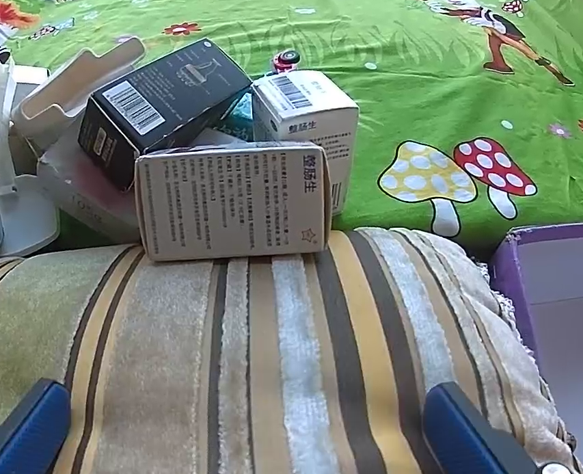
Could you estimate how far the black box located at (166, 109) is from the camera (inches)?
Close to 7 in.
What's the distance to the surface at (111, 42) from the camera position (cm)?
Depth: 37 cm.
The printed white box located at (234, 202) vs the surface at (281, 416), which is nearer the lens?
The surface at (281, 416) is closest.
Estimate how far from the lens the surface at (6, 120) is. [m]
0.20 m or so.
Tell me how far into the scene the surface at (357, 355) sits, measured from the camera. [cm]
It's about 11 cm away.
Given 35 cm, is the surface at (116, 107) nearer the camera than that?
yes
